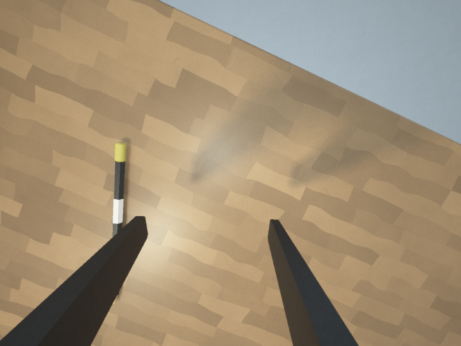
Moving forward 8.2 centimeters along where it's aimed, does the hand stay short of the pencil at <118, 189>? No
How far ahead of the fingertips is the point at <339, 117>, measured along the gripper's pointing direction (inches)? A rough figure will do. About 2 inches, forward only.
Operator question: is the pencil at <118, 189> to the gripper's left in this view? Yes
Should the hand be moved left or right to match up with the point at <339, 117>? My answer: right.
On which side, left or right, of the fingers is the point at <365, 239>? It's right for the point at <365, 239>.
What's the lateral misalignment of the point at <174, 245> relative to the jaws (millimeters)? Probably 33 millimeters left.
